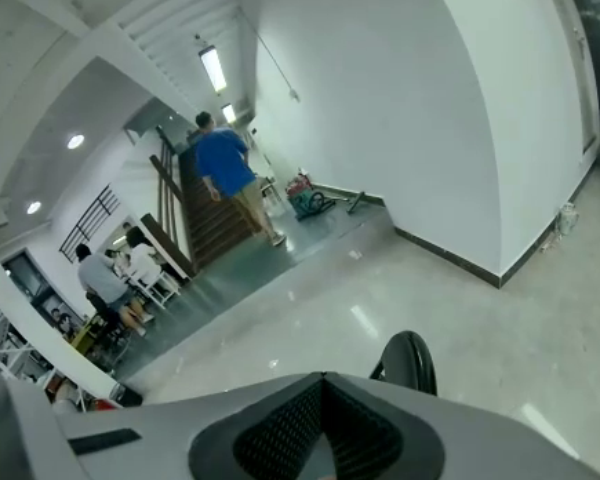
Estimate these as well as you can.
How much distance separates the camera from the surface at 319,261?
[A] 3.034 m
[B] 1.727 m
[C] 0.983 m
[B]
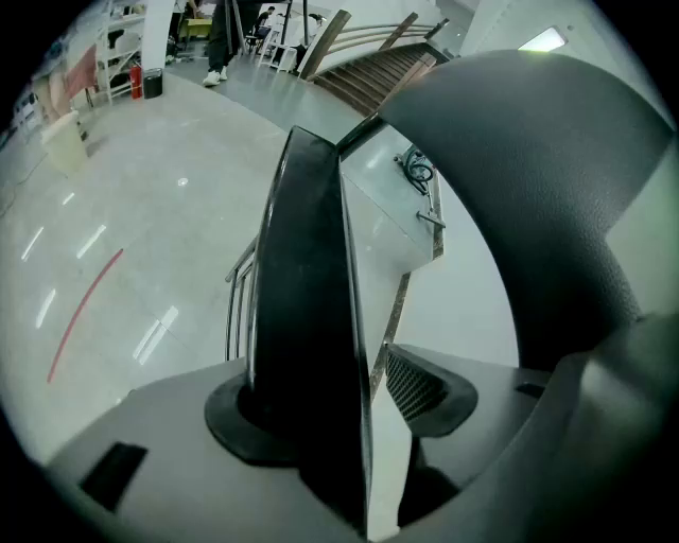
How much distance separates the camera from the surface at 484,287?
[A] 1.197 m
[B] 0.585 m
[B]
